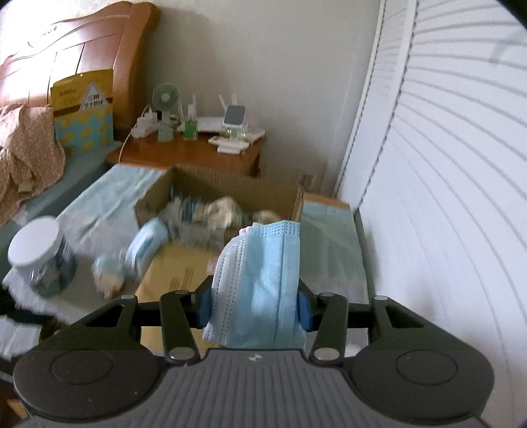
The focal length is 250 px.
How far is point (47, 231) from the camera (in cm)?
25.1
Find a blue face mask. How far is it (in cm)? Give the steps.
Position in the image: (255, 284)
Opposite edges: (212, 284), (297, 284)
Size in pixels = 297 - 212 = 85 px
Physical size ≈ 4.5 cm
Depth = focal length * physical size / size in pixels = 250 * 4.5 / 85 = 13.2 cm
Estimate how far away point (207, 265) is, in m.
0.260
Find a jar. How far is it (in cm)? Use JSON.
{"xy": [48, 253], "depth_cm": 22.9}
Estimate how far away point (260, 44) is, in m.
0.740
